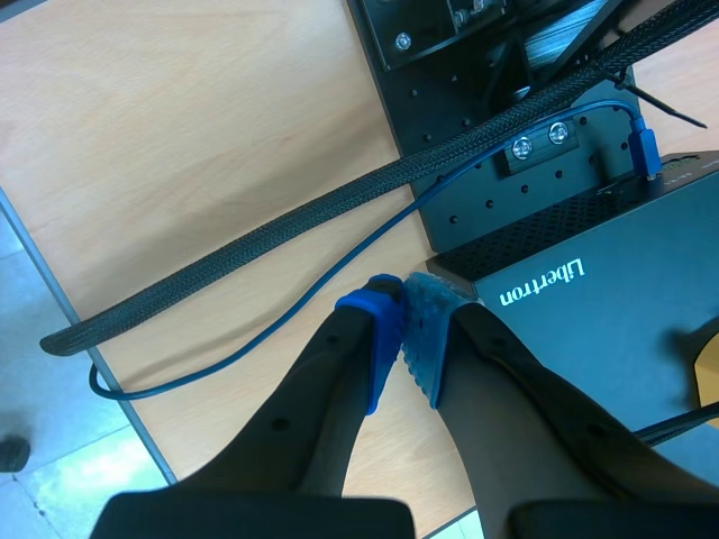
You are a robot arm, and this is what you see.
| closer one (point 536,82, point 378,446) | point 536,82 |
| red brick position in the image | no red brick visible |
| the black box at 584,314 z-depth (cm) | 27.5 |
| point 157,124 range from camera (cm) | 27.2 |
